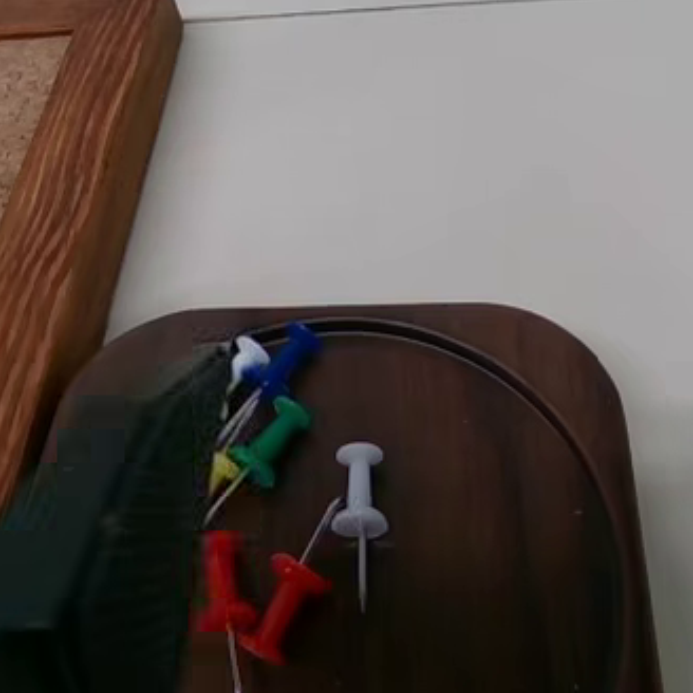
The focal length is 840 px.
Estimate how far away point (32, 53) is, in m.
0.201
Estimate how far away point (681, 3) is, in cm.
20.6
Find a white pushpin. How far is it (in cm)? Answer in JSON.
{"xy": [360, 520], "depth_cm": 12.6}
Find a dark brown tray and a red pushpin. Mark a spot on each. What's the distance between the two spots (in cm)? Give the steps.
Dark brown tray: pixel (495, 675), depth ≈ 11.5 cm
Red pushpin: pixel (298, 579), depth ≈ 12.3 cm
Offset in the image plane ≈ 3.0 cm
Depth offset = 12.3 - 11.5 = 0.8 cm
Straight-line distance = sqrt(offset in the image plane^2 + depth offset^2) = sqrt(3.0^2 + 0.8^2) = 3.1 cm
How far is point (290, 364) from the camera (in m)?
0.143
